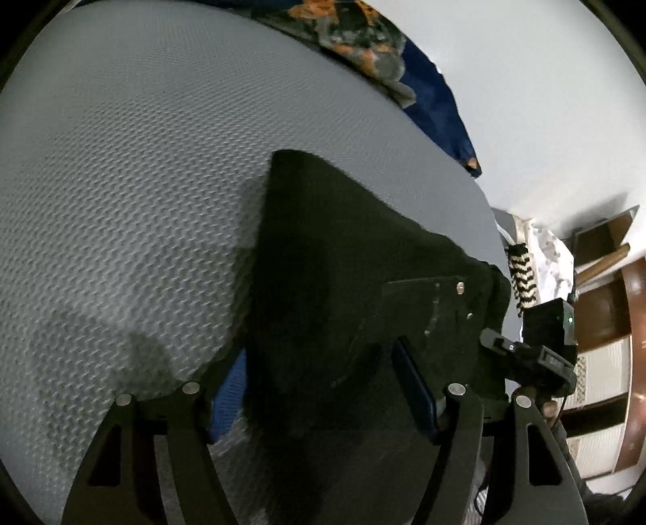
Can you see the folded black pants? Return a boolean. true
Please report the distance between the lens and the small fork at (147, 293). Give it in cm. small fork not visible
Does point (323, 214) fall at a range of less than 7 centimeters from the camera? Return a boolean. false
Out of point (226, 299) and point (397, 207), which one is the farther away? point (397, 207)
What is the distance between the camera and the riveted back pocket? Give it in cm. 16.0
